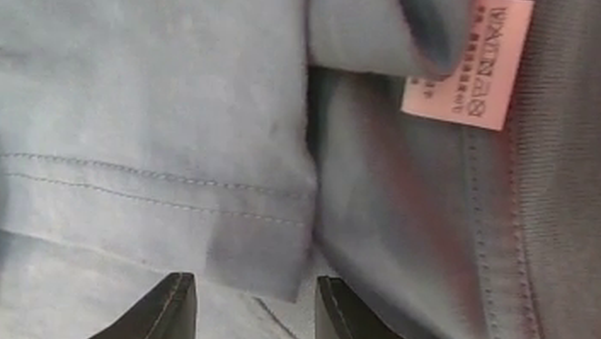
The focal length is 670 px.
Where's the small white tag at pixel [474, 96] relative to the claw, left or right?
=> right
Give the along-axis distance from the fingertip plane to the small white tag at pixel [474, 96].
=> approx. 1.7 cm
